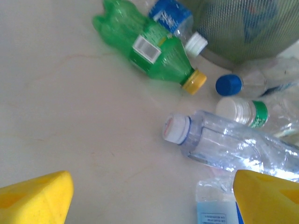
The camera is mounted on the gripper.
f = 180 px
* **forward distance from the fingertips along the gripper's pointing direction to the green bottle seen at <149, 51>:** 15.2 cm
